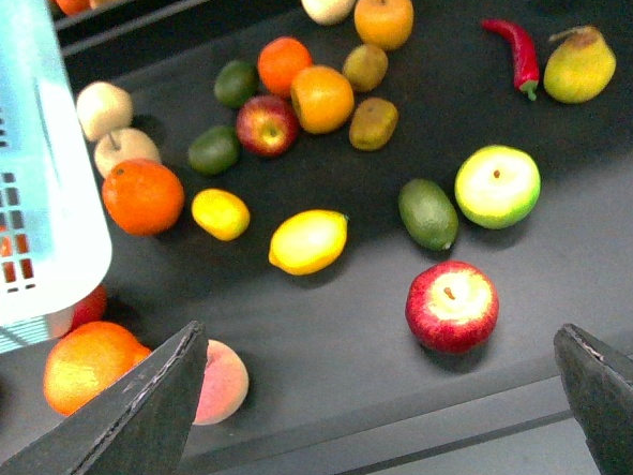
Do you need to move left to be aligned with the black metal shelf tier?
Nope
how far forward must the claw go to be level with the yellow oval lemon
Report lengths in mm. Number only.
313
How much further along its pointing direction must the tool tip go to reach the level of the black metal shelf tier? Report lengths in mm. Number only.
302
